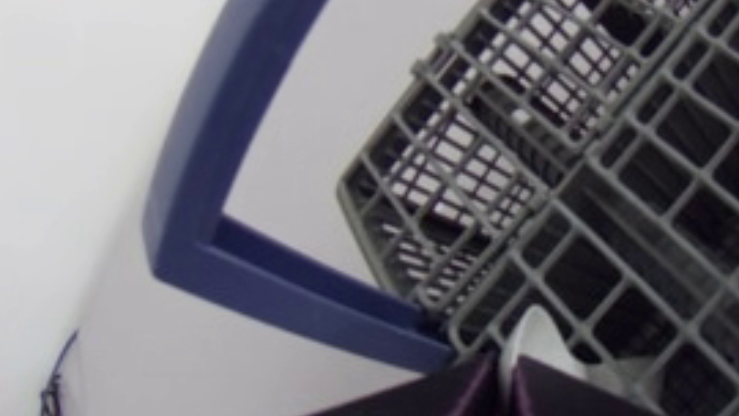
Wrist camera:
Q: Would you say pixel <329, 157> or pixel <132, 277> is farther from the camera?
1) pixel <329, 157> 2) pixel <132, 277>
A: 2)
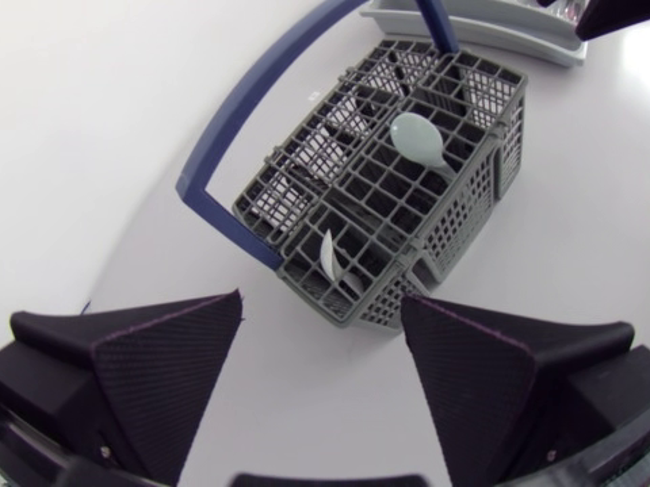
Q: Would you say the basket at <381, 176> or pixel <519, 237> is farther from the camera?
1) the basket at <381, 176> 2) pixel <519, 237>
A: 2)
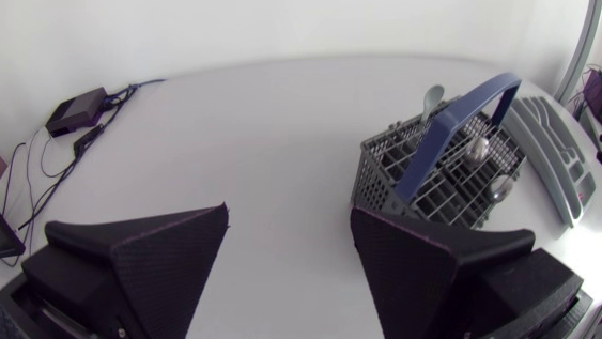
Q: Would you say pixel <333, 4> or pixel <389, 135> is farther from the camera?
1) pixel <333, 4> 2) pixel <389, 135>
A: 1)
